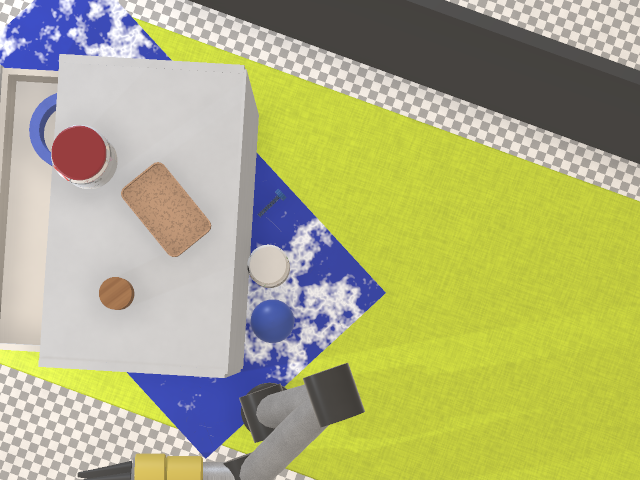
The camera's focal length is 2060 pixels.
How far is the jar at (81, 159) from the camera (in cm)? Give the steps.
True size ≈ 6.8 cm
Opposite edges: (68, 180), (99, 133)
Size in pixels = √((99 − 68)² + (180 − 133)²) = 56 px
Distance from the camera = focal length × true size ÷ size in pixels = 2060 × 6.8 ÷ 56 = 250.1 cm
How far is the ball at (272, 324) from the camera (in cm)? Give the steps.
True size ≈ 6.5 cm
Opposite edges: (272, 299), (272, 342)
Size in pixels = 342 − 299 = 43 px
Distance from the camera = focal length × true size ÷ size in pixels = 2060 × 6.5 ÷ 43 = 311.4 cm
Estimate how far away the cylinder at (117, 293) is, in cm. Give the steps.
True size ≈ 4.3 cm
Opposite edges: (99, 293), (133, 293)
Size in pixels = 133 − 99 = 34 px
Distance from the camera = focal length × true size ÷ size in pixels = 2060 × 4.3 ÷ 34 = 260.5 cm
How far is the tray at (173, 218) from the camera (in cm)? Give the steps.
True size ≈ 11.3 cm
Opposite edges: (138, 175), (193, 243)
Size in pixels = √((193 − 138)² + (243 − 175)²) = 87 px
Distance from the camera = focal length × true size ÷ size in pixels = 2060 × 11.3 ÷ 87 = 267.6 cm
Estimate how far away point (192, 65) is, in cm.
264.2
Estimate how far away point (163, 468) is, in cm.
302.8
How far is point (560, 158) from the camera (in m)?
3.893
